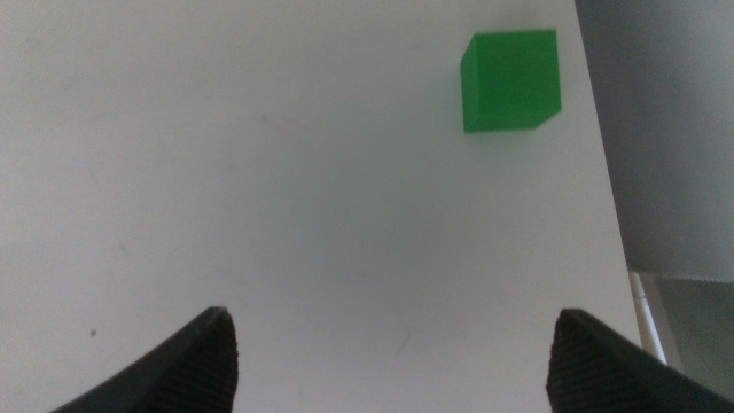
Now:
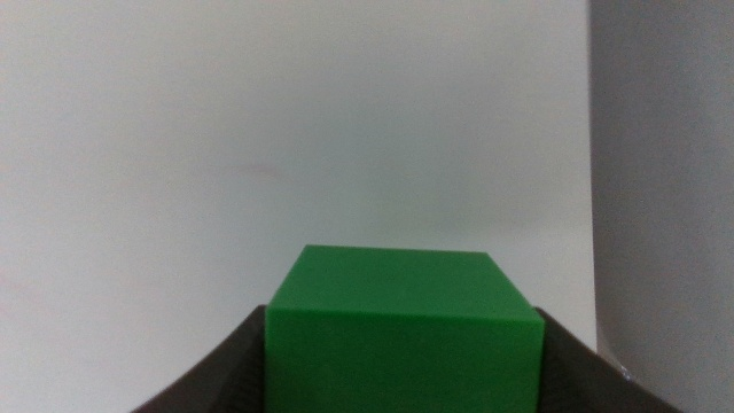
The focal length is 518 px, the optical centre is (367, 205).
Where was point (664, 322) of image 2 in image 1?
[668, 213]
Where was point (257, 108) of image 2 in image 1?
[412, 31]
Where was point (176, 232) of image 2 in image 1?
[372, 100]
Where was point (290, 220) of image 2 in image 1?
[434, 89]
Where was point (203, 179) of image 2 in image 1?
[385, 70]
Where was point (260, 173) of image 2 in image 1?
[416, 65]
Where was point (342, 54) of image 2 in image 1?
[455, 0]
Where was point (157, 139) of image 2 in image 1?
[360, 51]
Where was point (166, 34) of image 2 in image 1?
out of view
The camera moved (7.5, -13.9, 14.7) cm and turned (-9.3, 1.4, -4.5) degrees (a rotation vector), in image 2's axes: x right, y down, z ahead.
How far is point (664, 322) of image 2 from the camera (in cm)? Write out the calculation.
Match in image 1: (668, 213)
Lens distortion: small
With the camera's turn undone = (668, 213) rotated by (9.3, -1.4, 4.5) degrees = (655, 152)
Parallax in y = 152 - 322 = -170 px
Pixels from centre = 152 - 205 = -53 px
Depth = (focal length · move down - pixels from centre · move ahead) / parallax = (518 · (-13.9) - (-53) · 14.7) / (-170) = (-7200.2 - (-779.1)) / (-170) = -6421.1 / (-170) = 37.8 cm
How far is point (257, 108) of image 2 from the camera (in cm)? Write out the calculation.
Match in image 1: (412, 31)
Lens distortion: small
With the camera's turn undone = (412, 31) rotated by (9.3, -1.4, 4.5) degrees = (420, -64)
Parallax in y = -64 - 108 = -172 px
Pixels from centre = -64 - 205 = -269 px
Depth = (focal length · move down - pixels from centre · move ahead) / parallax = (518 · (-13.9) - (-269) · 14.7) / (-172) = (-7200.2 - (-3954.3)) / (-172) = -3245.9 / (-172) = 18.9 cm
